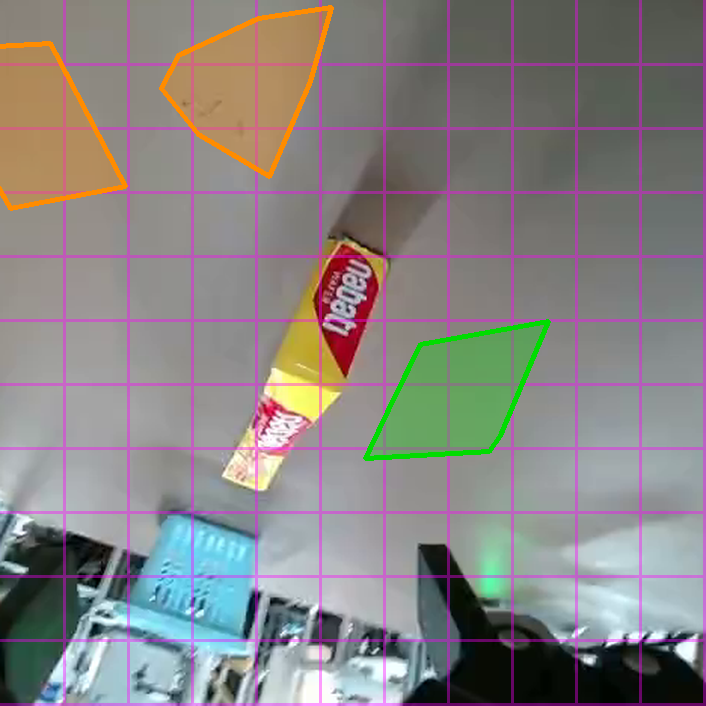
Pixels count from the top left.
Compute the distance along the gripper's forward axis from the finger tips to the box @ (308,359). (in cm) Around 13.3 cm forward.
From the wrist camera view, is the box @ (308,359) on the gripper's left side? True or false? false
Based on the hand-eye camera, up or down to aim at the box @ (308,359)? Go up.
